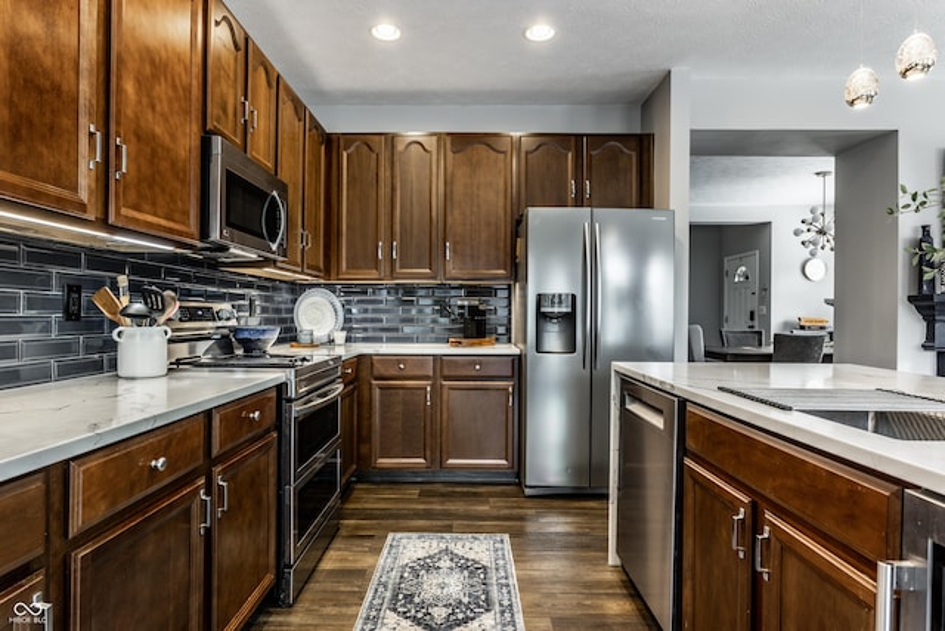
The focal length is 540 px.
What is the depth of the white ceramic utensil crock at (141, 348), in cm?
179.9
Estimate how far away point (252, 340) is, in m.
2.648
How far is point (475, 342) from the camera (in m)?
3.721
